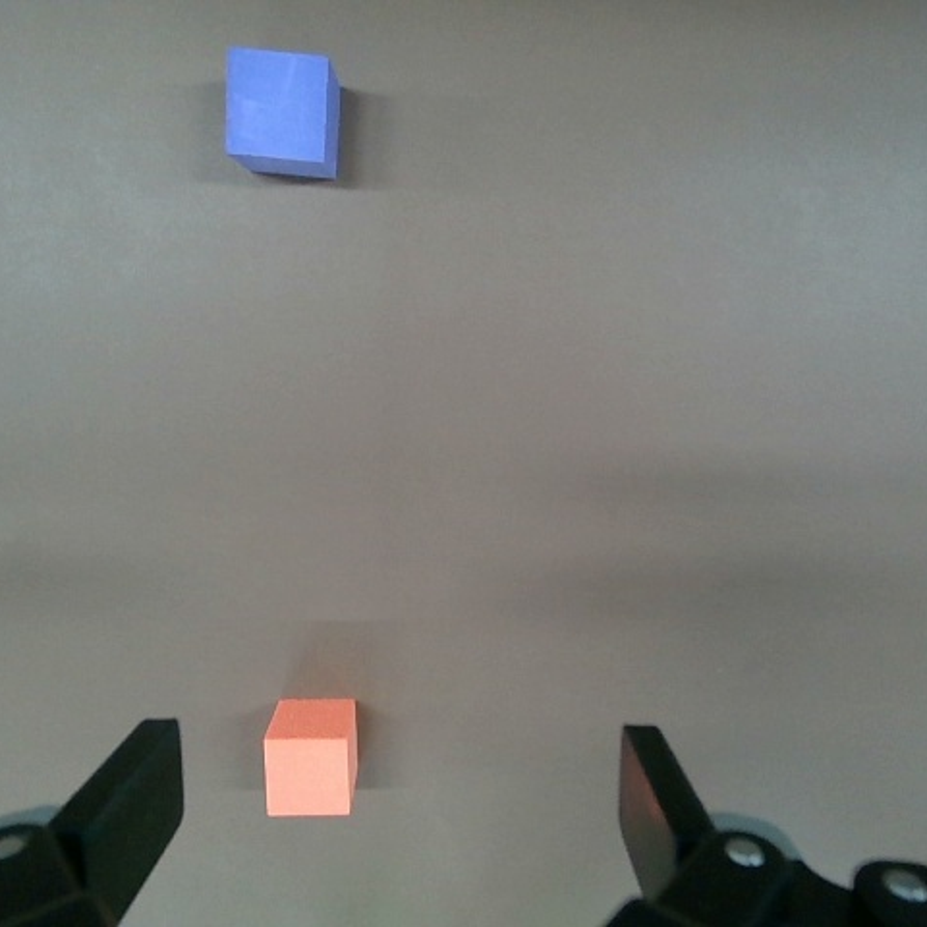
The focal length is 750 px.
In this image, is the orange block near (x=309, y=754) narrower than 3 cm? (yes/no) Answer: No.
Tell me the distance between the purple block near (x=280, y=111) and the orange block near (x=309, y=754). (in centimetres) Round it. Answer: 43 cm.
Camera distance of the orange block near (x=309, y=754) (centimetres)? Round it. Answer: 54 cm.
